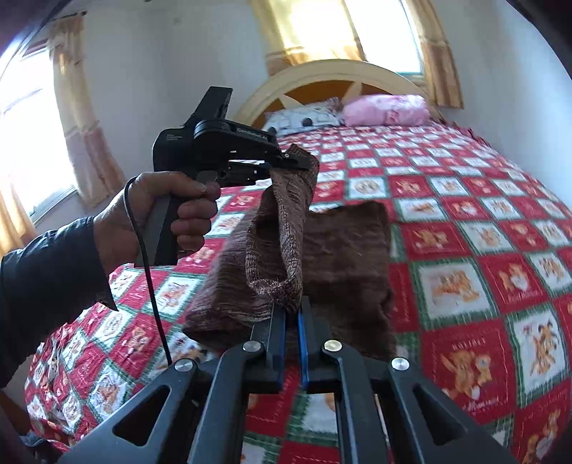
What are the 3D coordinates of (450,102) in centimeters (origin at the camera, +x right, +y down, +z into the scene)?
(124.7, -110.4, 105.2)

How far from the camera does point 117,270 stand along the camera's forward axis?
0.424 metres

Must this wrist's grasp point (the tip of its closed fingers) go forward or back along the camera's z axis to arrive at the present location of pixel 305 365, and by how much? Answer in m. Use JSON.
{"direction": "back", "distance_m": 0.059}

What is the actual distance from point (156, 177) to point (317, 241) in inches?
7.97

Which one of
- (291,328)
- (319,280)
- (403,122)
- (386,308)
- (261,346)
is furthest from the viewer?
(403,122)

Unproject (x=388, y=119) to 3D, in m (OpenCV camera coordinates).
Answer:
(0.590, -0.751, 1.041)

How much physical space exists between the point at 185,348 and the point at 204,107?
0.265m

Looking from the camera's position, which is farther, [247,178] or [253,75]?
[253,75]

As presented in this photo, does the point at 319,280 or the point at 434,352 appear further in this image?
the point at 319,280

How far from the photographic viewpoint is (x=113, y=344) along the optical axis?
226 millimetres

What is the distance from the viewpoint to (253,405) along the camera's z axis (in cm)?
14.2

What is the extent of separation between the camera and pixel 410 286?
0.652 ft

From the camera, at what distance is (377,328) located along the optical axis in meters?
0.161

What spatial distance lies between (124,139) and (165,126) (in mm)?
510

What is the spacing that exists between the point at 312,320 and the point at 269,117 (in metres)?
1.876

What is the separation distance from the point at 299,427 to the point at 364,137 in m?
1.017

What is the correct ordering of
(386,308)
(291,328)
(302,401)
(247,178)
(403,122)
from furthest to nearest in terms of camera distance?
(403,122)
(247,178)
(386,308)
(302,401)
(291,328)

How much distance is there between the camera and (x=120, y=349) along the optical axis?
0.710 ft

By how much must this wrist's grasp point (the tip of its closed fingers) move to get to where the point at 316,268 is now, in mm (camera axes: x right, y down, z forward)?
(30, -12, 106)

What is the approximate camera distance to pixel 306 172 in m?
0.256

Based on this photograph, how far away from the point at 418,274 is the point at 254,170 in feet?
0.756

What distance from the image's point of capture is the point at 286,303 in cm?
11.2

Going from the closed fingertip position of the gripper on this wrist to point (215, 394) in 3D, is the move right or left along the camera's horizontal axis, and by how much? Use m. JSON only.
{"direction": "left", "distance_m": 0.023}

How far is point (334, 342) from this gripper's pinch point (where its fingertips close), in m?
0.054

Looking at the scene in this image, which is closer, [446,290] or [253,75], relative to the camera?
[446,290]

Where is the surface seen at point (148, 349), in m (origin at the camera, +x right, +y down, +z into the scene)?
(-0.176, 0.131, 0.214)

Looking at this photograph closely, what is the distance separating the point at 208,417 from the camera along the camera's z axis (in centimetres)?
4.2
